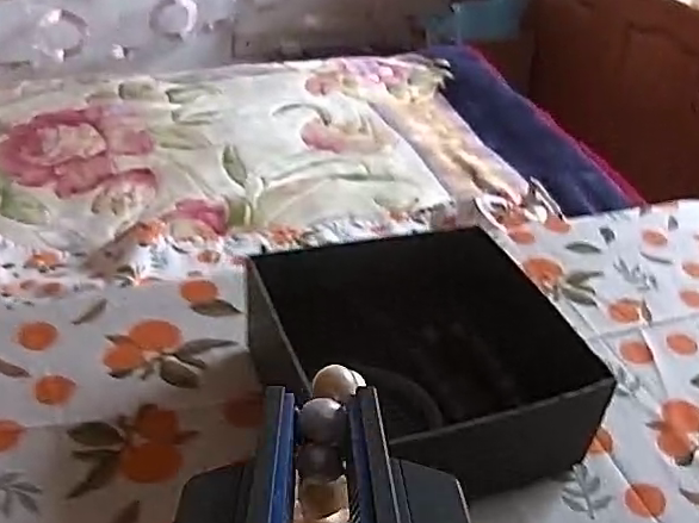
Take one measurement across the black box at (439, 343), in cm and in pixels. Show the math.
Physical span ≈ 16.9 cm
Edges: (274, 253), (595, 429)
Apparent span = √((595 − 274)² + (429 − 253)²) = 366 px
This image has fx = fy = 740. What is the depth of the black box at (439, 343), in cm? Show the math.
Depth = focal length × physical span / apparent span = 740 × 16.9 / 366 = 34.2 cm
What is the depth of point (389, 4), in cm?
230.6
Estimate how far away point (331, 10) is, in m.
2.258
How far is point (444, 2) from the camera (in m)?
2.374
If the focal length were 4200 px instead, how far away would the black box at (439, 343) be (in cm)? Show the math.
Depth = focal length × physical span / apparent span = 4200 × 16.9 / 366 = 193.9 cm
